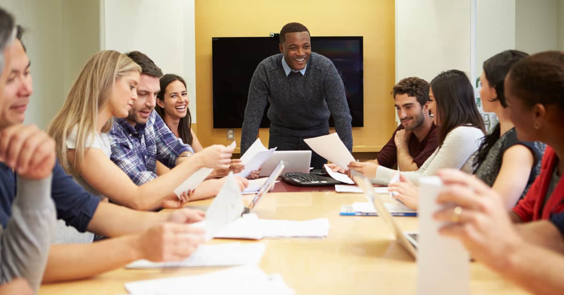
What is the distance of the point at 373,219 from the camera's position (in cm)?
167

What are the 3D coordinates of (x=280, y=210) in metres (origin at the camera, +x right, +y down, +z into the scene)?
(-0.01, 0.22, 1.86)

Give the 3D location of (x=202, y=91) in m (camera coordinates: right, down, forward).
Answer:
(-0.82, -0.57, 5.52)

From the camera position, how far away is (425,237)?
2.61ft

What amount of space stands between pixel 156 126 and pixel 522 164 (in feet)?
6.08

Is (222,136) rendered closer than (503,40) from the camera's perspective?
No

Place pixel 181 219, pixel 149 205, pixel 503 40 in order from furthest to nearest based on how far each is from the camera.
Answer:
pixel 503 40, pixel 149 205, pixel 181 219

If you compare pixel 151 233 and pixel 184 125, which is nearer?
pixel 151 233

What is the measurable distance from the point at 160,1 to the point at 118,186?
3415mm

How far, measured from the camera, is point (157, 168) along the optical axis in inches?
104

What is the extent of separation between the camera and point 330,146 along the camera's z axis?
7.52 ft

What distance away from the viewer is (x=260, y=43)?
5402 millimetres

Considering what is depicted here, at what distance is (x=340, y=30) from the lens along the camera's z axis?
5.53 metres

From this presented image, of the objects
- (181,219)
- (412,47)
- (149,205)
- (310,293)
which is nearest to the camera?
(310,293)

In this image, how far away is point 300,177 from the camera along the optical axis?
2641 mm

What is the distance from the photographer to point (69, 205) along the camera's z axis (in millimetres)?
1348

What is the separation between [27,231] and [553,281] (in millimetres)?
817

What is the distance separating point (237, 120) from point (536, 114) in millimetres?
4441

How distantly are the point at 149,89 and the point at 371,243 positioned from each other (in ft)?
4.96

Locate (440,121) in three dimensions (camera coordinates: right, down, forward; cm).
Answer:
(71, -12, 238)

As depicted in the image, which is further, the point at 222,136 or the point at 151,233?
the point at 222,136

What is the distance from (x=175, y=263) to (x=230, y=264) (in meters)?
0.12

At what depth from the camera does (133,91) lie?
2.11 meters
